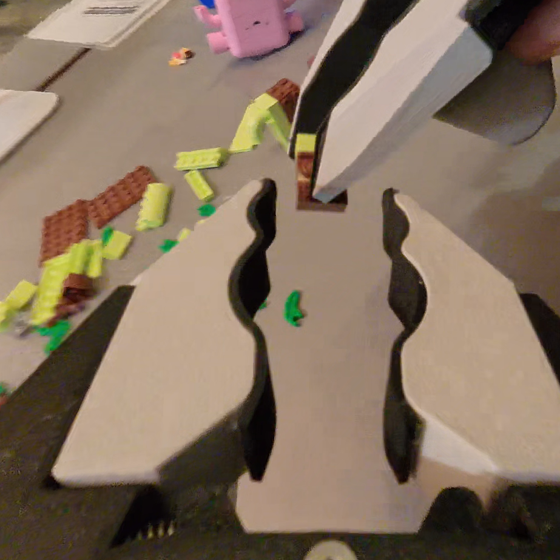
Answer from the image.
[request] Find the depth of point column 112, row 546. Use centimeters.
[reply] 6.2 cm
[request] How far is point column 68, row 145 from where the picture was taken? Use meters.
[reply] 0.423 m
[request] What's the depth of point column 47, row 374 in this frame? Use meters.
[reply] 0.083 m
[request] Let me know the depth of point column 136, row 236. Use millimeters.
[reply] 314 mm
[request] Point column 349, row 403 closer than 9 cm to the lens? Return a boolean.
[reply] False
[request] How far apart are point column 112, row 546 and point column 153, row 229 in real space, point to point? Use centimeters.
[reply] 26.3 cm
